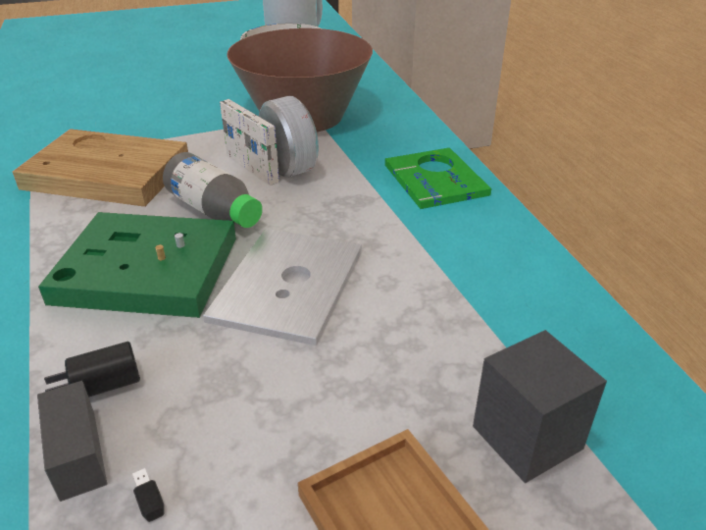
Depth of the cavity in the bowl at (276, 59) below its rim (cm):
8.4
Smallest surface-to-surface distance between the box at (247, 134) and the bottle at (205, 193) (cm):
5.0
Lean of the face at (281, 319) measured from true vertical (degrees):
90
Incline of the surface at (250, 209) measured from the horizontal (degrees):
90
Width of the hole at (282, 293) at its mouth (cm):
1.3
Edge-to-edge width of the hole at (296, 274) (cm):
2.6
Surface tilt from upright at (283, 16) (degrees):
1
